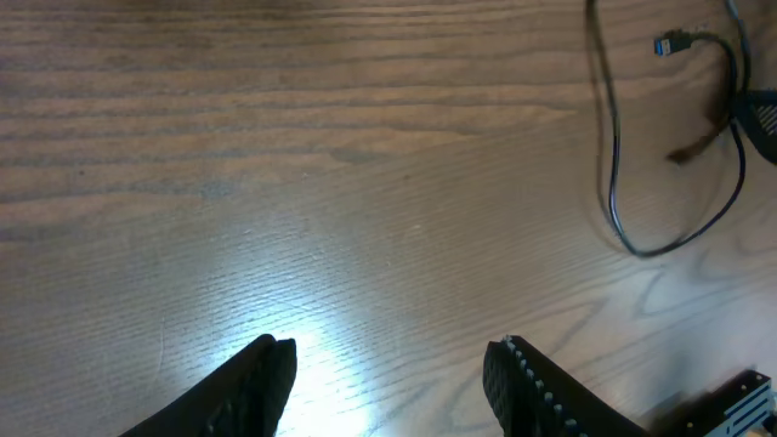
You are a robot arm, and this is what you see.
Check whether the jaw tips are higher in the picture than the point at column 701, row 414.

yes

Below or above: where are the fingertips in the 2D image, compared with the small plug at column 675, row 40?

below

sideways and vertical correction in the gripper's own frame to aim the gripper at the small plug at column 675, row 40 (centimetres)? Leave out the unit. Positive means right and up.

[+25.6, +6.2]

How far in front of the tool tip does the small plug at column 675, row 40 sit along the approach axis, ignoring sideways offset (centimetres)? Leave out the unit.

31.6

